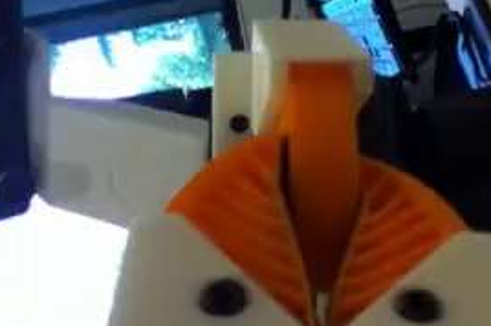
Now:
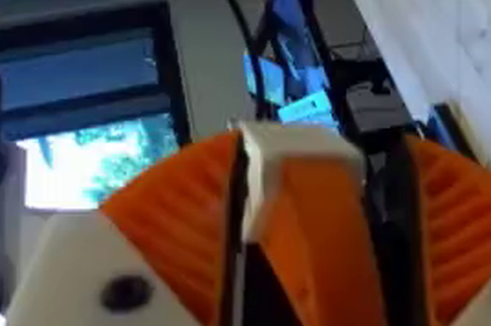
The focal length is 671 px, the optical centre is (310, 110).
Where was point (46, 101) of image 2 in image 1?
[101, 1]
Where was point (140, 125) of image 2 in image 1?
[194, 25]
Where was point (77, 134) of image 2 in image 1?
[135, 34]
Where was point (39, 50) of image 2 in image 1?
out of view
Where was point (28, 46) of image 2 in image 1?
out of view
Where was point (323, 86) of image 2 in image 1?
out of view
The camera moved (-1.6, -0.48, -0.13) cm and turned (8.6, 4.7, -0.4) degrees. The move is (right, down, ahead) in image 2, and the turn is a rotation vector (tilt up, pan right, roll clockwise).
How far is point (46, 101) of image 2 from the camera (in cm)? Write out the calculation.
In image 1: (101, 1)
Lens distortion: small
With the camera's turn undone = (101, 1) rotated by (-8.6, -4.7, 0.4) degrees = (43, 99)
Disparity in x = 43 - 46 = -3 px, too small to triangulate
Depth by eye ~ 323.9 cm
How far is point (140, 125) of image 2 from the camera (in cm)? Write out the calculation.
In image 1: (194, 25)
Lens distortion: small
With the camera's turn undone = (194, 25) rotated by (-8.6, -4.7, 0.4) degrees = (138, 125)
Disparity in x = 138 - 140 = -2 px, too small to triangulate
Depth by eye ~ 319.4 cm
